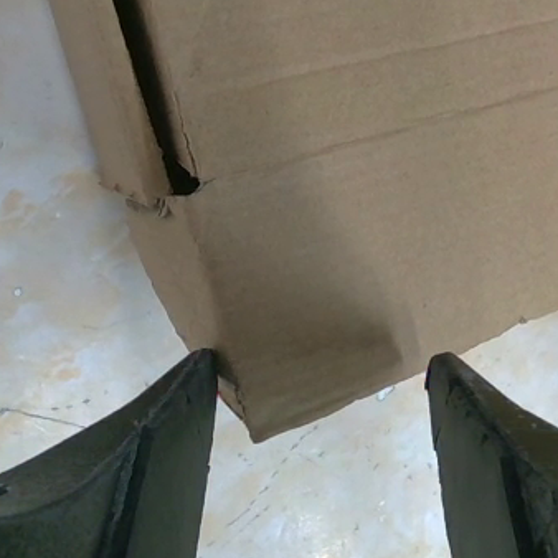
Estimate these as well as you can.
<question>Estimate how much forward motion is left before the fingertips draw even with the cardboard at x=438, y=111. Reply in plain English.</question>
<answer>The along-axis distance from the fingertips to the cardboard works out to 4.5 cm.</answer>
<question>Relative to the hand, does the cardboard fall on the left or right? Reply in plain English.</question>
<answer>Relative to the end effector, the cardboard falls on the right.</answer>
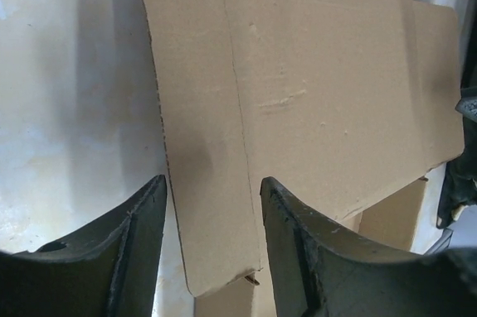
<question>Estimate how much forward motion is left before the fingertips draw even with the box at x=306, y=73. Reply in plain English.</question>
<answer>The along-axis distance from the fingertips to the box at x=306, y=73 works out to 9.5 cm.</answer>
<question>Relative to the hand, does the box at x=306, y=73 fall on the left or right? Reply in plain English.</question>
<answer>Relative to the end effector, the box at x=306, y=73 falls on the right.</answer>
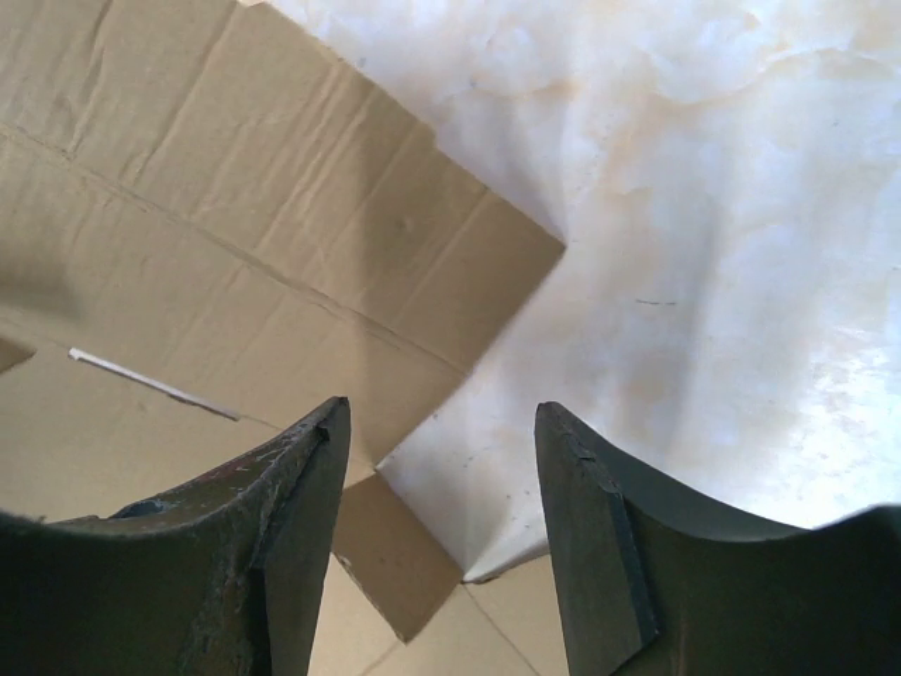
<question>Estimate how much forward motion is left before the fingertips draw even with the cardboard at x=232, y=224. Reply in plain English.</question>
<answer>The along-axis distance from the fingertips to the cardboard at x=232, y=224 works out to 4.6 cm.</answer>
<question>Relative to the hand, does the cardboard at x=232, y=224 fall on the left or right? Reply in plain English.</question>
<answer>Relative to the end effector, the cardboard at x=232, y=224 falls on the left.</answer>
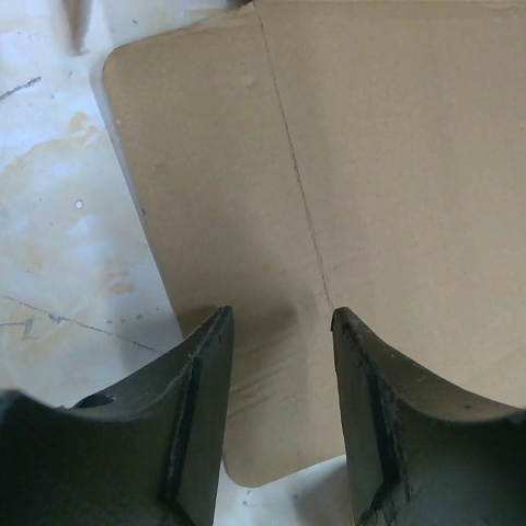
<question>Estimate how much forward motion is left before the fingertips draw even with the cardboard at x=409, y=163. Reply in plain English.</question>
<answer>The along-axis distance from the fingertips to the cardboard works out to 7.6 cm.</answer>
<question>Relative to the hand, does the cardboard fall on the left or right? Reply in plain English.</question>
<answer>Relative to the end effector, the cardboard falls on the right.</answer>
